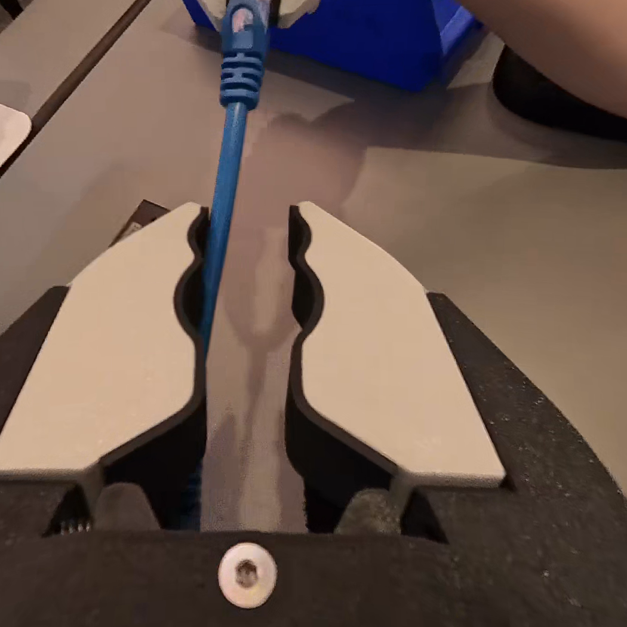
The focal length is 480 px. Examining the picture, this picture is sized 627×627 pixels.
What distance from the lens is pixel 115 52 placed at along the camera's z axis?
46.3 centimetres

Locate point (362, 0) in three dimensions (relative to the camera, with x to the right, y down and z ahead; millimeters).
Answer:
(34, -228, 322)

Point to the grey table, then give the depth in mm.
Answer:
[486,254], 338 mm

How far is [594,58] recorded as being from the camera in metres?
0.28

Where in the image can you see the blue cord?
(226, 161)

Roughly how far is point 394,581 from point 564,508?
27 mm

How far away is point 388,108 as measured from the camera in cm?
39.2

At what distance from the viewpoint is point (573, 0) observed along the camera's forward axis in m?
0.26

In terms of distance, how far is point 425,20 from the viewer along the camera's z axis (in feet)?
1.02

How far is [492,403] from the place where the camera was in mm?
80

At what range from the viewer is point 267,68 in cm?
42.6

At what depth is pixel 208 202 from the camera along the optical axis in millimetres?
380

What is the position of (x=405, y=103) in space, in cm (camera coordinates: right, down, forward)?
(7.4, -18.1, 39.2)
